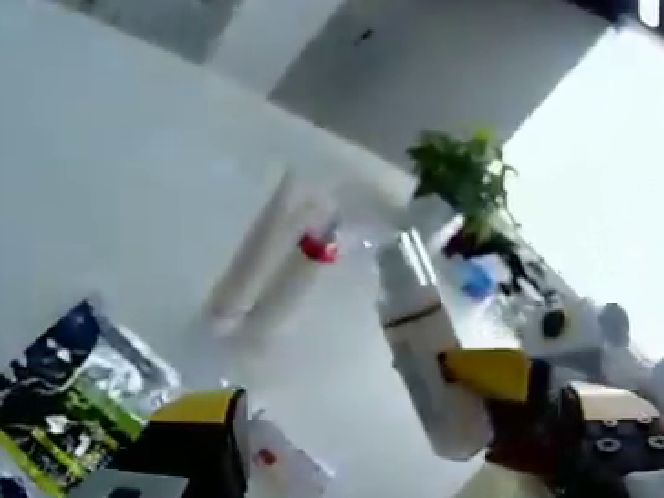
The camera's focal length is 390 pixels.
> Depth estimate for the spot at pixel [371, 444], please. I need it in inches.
That's 14.6 in.
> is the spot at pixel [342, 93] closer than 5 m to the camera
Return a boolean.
True
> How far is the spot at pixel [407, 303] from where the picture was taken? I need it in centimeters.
About 18.1 cm.
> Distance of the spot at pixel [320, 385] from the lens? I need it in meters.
I'd say 0.401 m.
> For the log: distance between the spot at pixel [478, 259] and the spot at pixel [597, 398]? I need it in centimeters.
Roughly 96.0 cm.
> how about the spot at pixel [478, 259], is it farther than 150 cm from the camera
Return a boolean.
False
